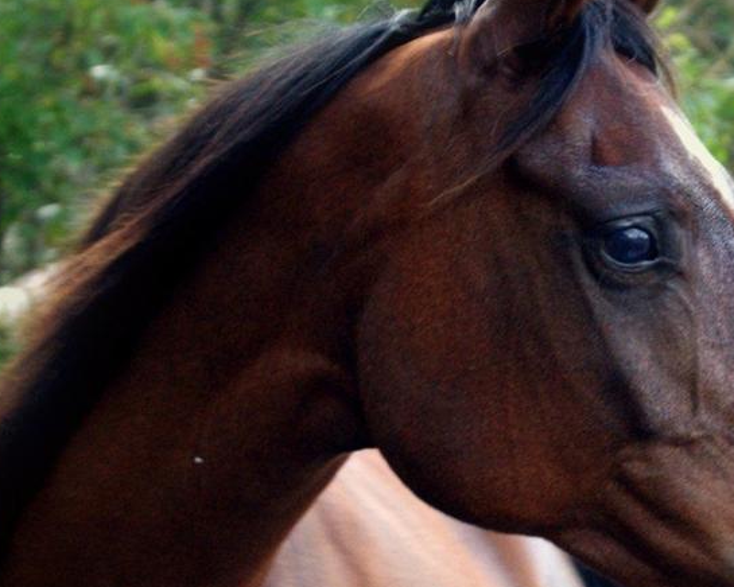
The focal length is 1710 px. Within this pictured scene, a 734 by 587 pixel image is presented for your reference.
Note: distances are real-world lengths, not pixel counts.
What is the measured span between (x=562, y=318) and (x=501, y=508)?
0.65 feet

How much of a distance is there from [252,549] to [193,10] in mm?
3058

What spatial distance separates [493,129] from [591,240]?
0.14 meters

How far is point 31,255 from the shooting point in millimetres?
4690

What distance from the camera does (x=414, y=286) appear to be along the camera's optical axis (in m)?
1.66

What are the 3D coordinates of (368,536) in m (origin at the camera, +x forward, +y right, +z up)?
(2.32, 0.00, -0.33)

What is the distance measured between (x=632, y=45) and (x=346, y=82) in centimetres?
30

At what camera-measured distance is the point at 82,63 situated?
14.8ft

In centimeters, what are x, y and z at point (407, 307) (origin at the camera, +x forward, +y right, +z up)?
(166, 4, -1)

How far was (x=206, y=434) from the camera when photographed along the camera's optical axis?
175cm

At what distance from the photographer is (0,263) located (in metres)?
4.52

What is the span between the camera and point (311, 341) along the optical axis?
172 centimetres

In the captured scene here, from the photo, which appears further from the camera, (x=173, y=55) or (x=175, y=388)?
(x=173, y=55)

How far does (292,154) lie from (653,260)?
404mm

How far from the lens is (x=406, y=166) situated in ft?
5.54

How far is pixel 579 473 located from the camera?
5.36ft

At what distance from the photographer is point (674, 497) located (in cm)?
159

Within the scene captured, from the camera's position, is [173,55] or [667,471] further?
[173,55]

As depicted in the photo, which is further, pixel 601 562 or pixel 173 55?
pixel 173 55

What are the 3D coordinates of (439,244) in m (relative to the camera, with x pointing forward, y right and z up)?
(1.66, 0.07, 0.05)

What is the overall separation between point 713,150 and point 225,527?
2.98 metres
